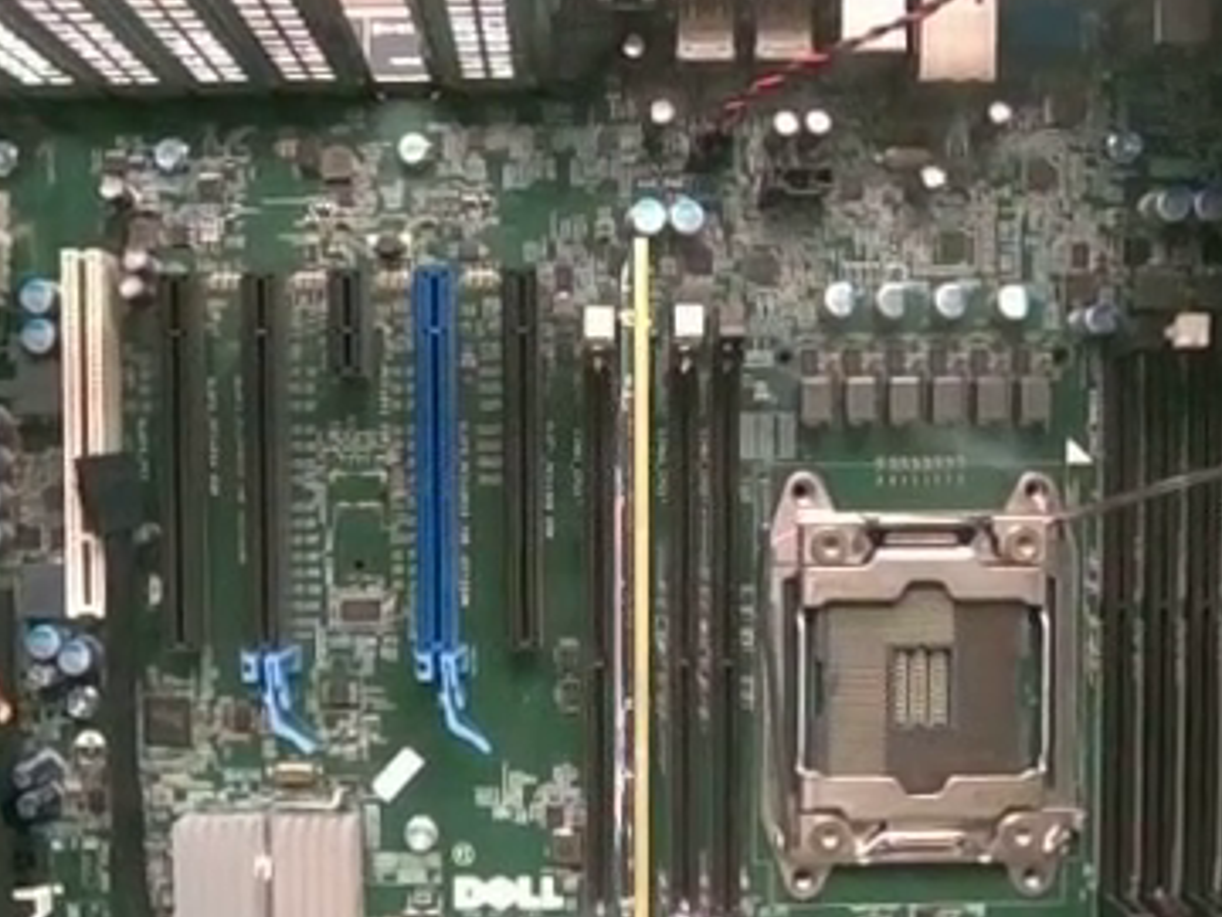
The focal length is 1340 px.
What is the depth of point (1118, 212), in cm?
31.9
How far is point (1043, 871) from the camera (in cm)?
32.3
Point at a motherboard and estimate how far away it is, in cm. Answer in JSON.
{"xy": [843, 385], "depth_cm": 31.8}
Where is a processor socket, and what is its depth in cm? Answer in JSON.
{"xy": [918, 684], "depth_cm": 32.0}
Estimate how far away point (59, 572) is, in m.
0.320
